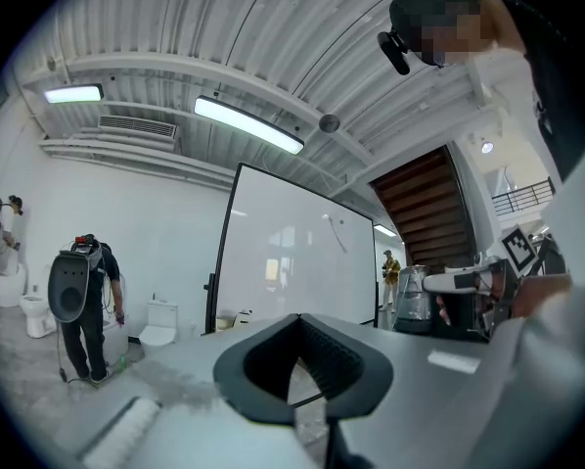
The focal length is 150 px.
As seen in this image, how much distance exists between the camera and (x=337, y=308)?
2.754ft

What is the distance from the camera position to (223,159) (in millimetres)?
2057

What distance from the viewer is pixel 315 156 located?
192.9 cm

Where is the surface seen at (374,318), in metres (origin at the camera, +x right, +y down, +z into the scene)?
(0.672, 0.692, 1.020)

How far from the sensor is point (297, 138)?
1.426 metres

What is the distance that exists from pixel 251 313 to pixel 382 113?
2.158 m

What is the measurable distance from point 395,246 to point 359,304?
3.915 m

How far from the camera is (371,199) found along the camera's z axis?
2.469 metres

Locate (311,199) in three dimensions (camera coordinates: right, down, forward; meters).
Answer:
(0.122, -0.226, 0.923)

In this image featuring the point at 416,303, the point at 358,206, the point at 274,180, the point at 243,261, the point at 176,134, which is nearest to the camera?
the point at 243,261

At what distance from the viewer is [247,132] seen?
1.303m

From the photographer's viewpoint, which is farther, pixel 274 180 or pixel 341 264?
pixel 341 264

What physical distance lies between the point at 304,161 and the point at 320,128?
69.7 centimetres

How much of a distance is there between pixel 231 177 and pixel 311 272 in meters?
1.907

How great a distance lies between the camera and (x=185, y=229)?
188.4cm

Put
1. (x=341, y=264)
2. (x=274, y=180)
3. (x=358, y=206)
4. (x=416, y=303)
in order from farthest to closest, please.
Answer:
(x=358, y=206) > (x=416, y=303) > (x=341, y=264) > (x=274, y=180)

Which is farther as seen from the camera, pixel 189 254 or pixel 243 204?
pixel 189 254

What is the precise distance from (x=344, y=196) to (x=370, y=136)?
116.3cm

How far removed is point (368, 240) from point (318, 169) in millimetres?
1331

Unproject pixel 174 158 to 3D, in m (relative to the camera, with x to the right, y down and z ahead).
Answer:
(-1.603, -1.049, 1.569)

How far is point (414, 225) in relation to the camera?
222.7 centimetres

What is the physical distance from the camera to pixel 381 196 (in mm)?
2248

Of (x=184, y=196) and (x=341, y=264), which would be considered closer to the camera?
(x=341, y=264)
